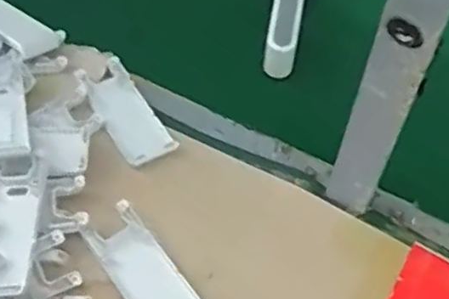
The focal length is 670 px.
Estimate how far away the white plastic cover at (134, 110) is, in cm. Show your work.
Edge pixels: (108, 59), (173, 152)
Actual span ≈ 8.8 cm
Span in the image = √((173 − 108)² + (152 − 59)²) = 113 px
Distance = focal length × actual span / span in the image = 670 × 8.8 / 113 = 52.2 cm
